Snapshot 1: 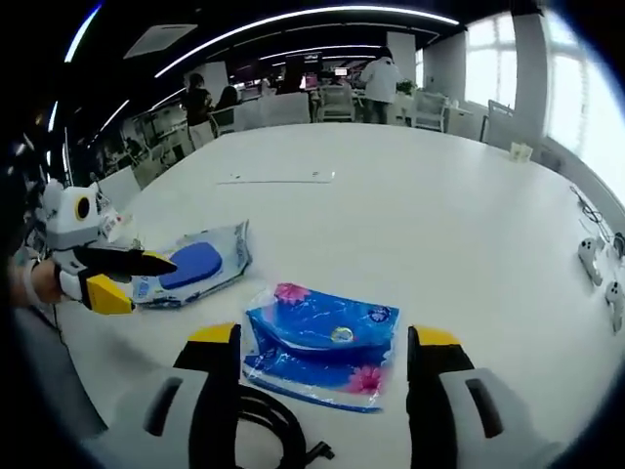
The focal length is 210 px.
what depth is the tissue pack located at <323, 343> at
15.3 cm
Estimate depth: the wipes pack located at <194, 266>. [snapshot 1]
24.7 cm
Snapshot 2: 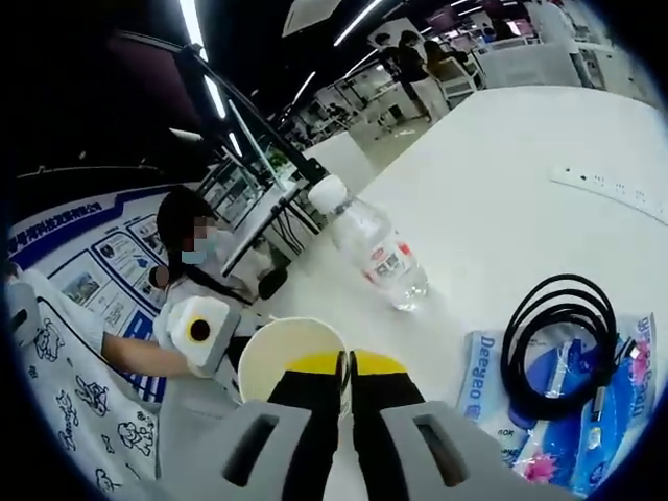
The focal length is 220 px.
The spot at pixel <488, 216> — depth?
26.0 cm
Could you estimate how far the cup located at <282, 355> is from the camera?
13.2 cm
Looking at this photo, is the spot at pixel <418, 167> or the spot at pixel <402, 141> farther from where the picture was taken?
the spot at pixel <402, 141>
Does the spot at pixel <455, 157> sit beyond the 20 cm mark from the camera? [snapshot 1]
yes
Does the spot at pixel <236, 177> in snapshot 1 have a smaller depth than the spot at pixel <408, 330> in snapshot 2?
no
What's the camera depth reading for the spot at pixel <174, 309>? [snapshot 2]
17.5 cm
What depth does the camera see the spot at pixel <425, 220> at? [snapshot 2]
34.5 cm
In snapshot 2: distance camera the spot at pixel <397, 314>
26.3 cm
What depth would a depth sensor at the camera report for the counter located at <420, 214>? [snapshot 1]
31.1 cm
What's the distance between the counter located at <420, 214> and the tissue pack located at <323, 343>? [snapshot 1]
25.7 cm
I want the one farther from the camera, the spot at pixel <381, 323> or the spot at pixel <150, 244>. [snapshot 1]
the spot at pixel <150, 244>
